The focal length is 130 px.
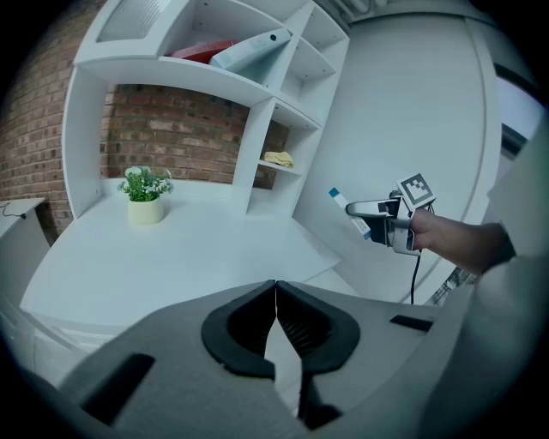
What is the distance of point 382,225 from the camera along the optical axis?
0.781 feet

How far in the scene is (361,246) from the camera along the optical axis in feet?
2.284

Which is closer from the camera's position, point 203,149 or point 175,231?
point 175,231

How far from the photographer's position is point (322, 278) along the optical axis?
0.521 m

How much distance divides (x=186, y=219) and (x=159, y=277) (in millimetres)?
260

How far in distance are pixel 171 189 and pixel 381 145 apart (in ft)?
3.530

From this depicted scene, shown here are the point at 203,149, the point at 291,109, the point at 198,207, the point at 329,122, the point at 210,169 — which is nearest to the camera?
the point at 291,109

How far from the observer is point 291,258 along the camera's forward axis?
423mm

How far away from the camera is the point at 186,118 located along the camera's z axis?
0.473 m

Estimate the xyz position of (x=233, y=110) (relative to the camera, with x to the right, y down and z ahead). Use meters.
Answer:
(-0.218, -0.577, 0.565)

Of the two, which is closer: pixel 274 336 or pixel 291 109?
pixel 274 336

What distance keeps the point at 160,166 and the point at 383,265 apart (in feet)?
4.324

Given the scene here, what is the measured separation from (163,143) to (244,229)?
59.7cm

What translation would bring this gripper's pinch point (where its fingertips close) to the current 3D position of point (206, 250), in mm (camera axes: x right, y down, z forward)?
(-202, 44, 229)

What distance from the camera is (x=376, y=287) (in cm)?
59.8

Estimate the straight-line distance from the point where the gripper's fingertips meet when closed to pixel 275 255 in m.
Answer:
0.313

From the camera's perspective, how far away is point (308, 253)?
481mm

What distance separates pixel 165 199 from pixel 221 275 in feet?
1.587

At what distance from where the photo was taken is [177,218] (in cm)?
41.7

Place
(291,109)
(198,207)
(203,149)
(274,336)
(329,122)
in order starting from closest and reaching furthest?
1. (274,336)
2. (291,109)
3. (198,207)
4. (203,149)
5. (329,122)

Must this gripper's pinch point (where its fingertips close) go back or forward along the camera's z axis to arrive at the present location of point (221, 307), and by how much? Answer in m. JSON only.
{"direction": "back", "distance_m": 0.053}

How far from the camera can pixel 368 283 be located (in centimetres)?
64.0

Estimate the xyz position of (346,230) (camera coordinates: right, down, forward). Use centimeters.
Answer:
(47.0, 8.7, 78.3)

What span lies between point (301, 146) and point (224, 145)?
0.426m

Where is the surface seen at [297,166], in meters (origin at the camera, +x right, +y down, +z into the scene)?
(0.125, -0.274, 0.674)

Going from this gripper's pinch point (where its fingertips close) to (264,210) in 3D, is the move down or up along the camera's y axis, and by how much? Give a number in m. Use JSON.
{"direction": "up", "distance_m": 0.089}
